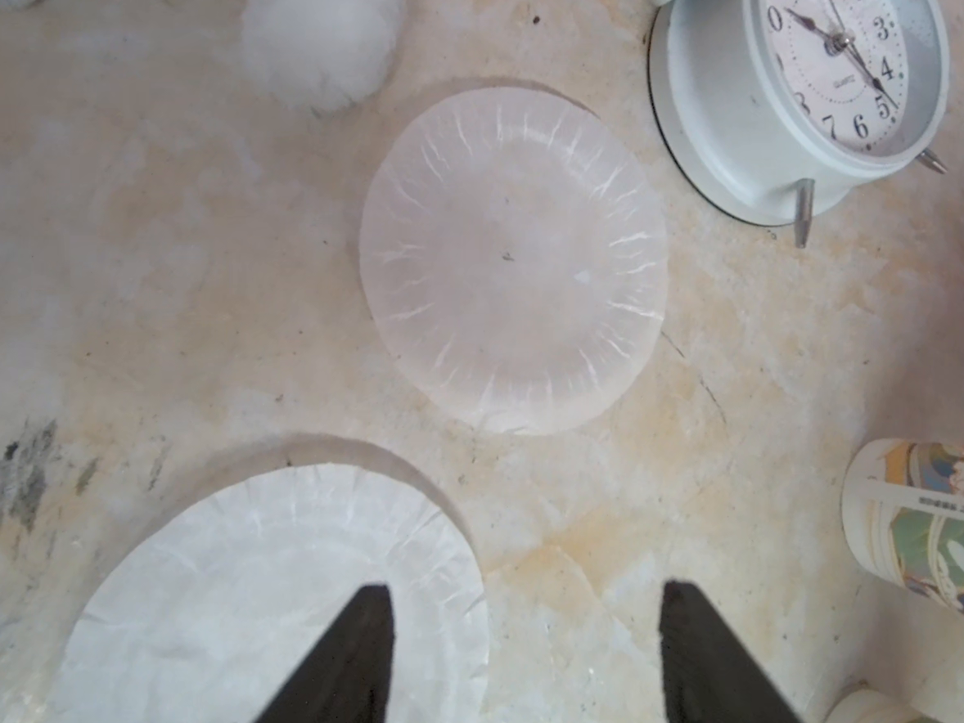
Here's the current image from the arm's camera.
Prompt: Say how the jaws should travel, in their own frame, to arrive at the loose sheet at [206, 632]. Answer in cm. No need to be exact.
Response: It's 9 centimetres to the left, 6 centimetres down and 4 centimetres forward in the gripper's frame.

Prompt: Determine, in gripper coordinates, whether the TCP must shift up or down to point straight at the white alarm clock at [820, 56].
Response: Move the gripper up.

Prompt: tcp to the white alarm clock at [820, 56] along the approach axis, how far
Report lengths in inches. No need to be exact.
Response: About 7 inches, forward only.

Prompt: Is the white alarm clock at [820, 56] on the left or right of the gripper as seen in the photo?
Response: Right for the white alarm clock at [820, 56].

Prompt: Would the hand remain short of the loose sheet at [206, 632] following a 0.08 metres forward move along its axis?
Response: Nope.

